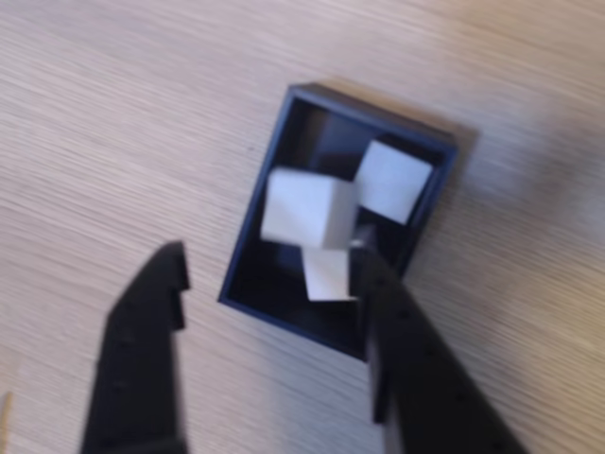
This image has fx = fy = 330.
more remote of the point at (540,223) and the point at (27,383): the point at (27,383)
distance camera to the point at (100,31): 8.0 inches
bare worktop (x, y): (114,124)
